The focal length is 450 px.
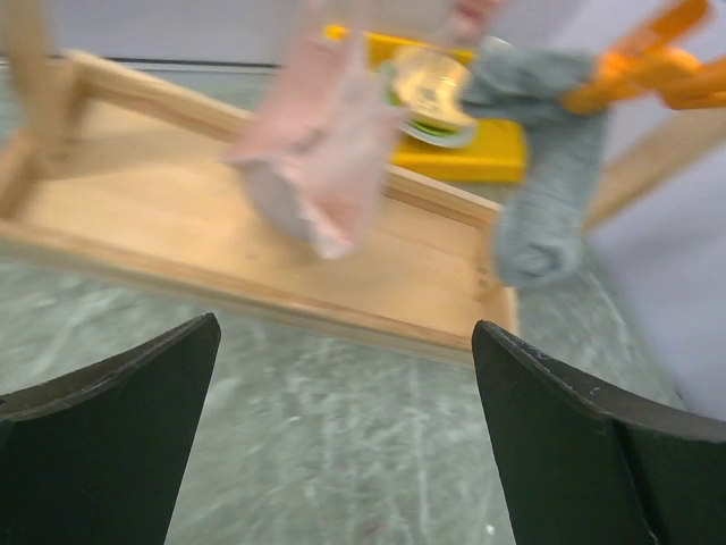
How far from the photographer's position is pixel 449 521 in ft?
1.519

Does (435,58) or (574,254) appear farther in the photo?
(435,58)

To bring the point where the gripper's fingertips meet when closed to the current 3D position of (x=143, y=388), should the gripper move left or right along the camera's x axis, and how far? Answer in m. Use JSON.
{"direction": "left", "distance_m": 0.044}

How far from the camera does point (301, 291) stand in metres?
0.508

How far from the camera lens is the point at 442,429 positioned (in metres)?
0.507

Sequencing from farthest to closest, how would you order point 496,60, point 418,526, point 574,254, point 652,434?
point 418,526 > point 574,254 > point 496,60 > point 652,434

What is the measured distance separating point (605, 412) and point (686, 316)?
2.598 ft

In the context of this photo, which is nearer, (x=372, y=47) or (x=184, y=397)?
(x=184, y=397)

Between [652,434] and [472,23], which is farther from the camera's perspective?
[472,23]

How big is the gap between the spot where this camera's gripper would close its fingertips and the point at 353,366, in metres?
0.358

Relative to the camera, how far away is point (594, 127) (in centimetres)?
20.3

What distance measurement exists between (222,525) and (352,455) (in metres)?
0.136

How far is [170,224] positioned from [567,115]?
0.411 metres

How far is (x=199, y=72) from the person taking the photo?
0.604 meters

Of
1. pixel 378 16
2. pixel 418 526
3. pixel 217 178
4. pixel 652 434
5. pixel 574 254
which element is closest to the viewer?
pixel 652 434

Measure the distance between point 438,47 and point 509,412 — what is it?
0.735m

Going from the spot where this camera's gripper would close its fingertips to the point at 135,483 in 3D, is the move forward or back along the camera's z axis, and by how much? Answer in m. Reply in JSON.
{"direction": "back", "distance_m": 0.052}

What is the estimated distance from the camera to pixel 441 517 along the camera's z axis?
1.514 feet

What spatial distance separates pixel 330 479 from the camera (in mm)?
436

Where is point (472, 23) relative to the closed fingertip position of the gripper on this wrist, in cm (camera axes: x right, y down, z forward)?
(5.5, -13.0, 4.7)

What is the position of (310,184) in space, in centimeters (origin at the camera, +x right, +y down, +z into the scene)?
(-3.9, -6.9, 33.8)

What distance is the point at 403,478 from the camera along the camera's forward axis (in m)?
0.464

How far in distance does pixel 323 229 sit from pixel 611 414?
28.5cm

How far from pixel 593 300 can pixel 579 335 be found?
3.30 inches

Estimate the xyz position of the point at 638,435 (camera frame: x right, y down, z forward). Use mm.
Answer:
(38, 22, 61)

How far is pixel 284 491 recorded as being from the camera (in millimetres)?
415

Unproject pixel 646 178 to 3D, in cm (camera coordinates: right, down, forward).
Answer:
(25.1, -8.5, 38.7)
